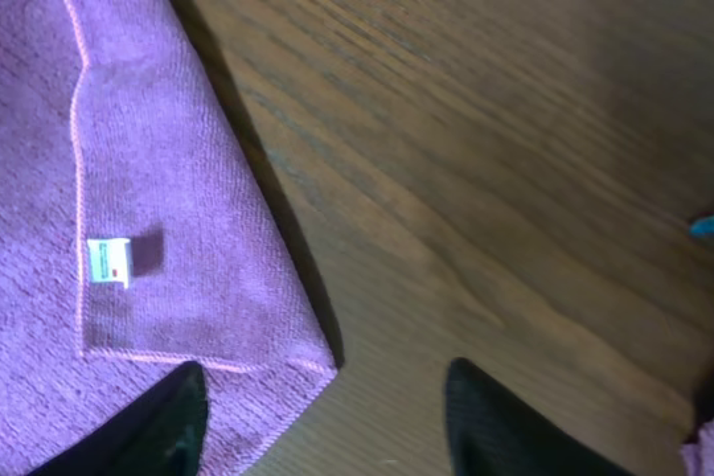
If the mauve cloth located at column 69, row 146 were pushed to the left in the image, would it end up nearer the photo's centre? Answer: no
To tow the tag located at column 110, row 258 closer to the centre of the photo, which side of it should the rope be tied to, left or right? Answer: right
